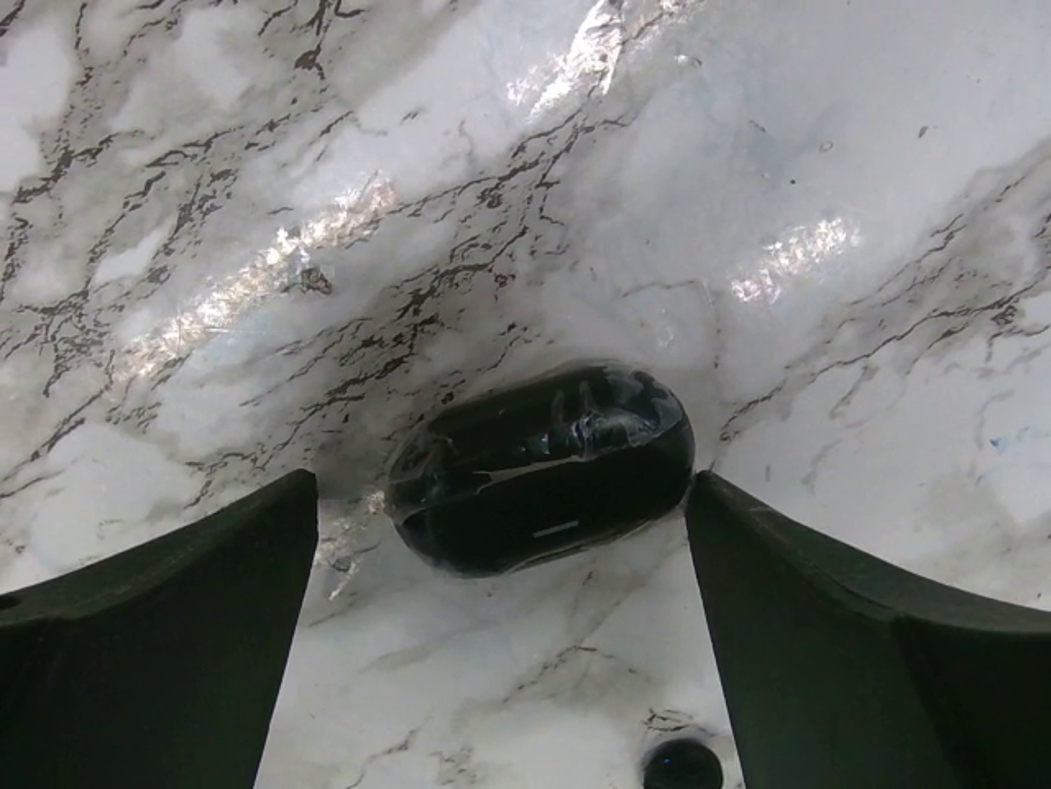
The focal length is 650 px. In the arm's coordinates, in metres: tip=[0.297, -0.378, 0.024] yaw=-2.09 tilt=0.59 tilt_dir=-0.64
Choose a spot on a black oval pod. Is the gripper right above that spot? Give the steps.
Black oval pod: pixel (534, 472)
Where the gripper would land: (502, 483)
Error right in the picture ≈ 0.006 m
Error up in the picture ≈ 0.009 m
Picture right, in the arm's axes = (cos(yaw), sin(yaw)) = (cos(-2.09), sin(-2.09)) = (-0.496, -0.868)
Picture up, in the arm's axes = (-sin(yaw), cos(yaw)) = (0.868, -0.496)
Move = error right × picture right + error up × picture up = 0.006 × (-0.496, -0.868) + 0.009 × (0.868, -0.496) = (0.005, -0.010) m
New position = tip + move = (0.297, -0.378) + (0.005, -0.010) = (0.302, -0.388) m
Distance to move = √(0.005² + (-0.010)²) = 0.011 m
Lined up (within 0.02 m)? 0.011 < 0.02, so yes
